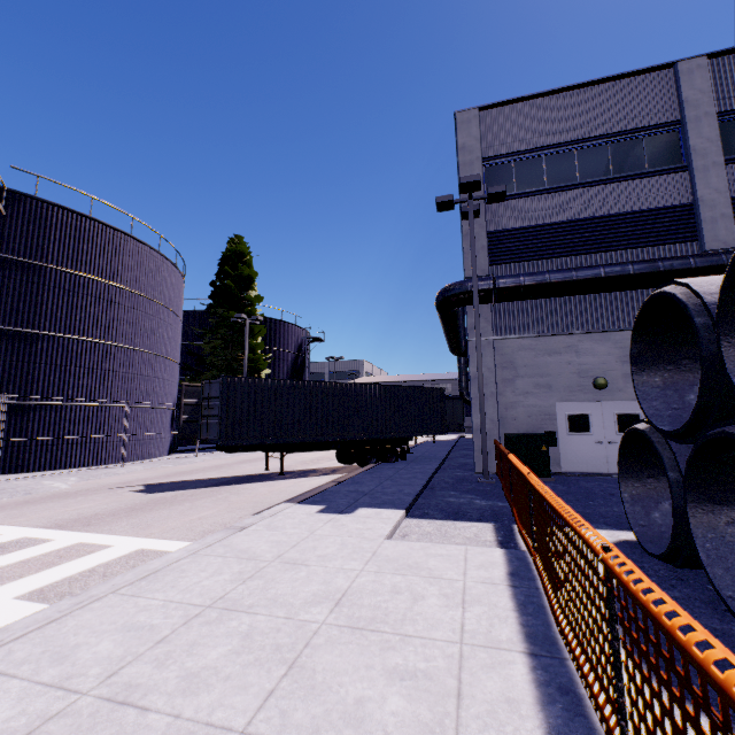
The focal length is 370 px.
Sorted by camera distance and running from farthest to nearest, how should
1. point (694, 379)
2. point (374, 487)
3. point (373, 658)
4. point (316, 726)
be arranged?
point (374, 487) > point (694, 379) > point (373, 658) > point (316, 726)

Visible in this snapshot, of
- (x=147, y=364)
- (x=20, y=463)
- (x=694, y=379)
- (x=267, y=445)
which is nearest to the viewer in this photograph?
(x=694, y=379)

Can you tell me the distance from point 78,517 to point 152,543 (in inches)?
136

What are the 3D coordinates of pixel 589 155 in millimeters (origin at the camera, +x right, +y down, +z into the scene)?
(8721, -8315, 14422)

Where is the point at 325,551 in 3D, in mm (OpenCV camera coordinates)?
(-603, 2651, 5285)

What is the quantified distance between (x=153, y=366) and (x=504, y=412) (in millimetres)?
19261

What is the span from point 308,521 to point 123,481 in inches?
415

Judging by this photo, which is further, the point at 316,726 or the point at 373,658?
the point at 373,658

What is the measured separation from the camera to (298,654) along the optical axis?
9.73 ft

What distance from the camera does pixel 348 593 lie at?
158 inches

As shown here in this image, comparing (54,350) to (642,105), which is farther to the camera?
(54,350)

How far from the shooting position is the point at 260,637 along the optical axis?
10.5 ft

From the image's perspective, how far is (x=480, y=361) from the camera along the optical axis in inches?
488

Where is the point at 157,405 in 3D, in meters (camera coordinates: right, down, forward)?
(-12.42, 2.28, 21.78)

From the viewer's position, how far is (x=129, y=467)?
17.2m

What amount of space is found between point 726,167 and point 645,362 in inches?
521

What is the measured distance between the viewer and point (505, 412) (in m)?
13.9

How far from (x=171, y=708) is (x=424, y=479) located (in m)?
9.78

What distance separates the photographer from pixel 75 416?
17.1m

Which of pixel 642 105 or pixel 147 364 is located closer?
pixel 642 105

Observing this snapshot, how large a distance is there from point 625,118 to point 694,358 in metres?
13.8

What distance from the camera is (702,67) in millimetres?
13438

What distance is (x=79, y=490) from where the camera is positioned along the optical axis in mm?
11875
